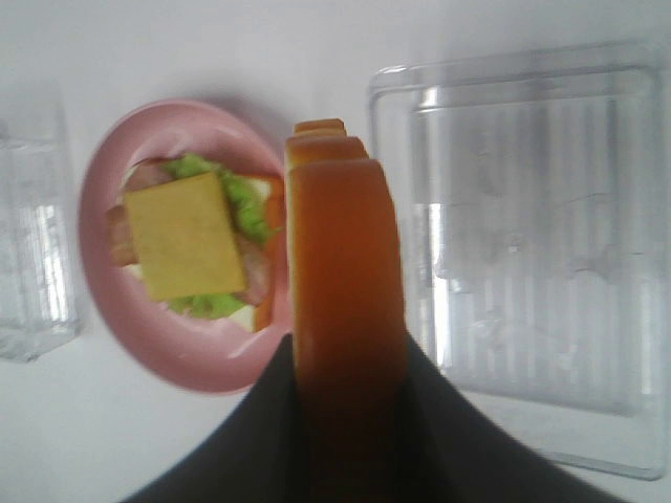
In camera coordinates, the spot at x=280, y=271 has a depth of 35.7 cm.
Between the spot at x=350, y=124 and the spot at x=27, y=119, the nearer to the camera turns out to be the spot at x=350, y=124.
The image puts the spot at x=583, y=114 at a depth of 27.8 cm.
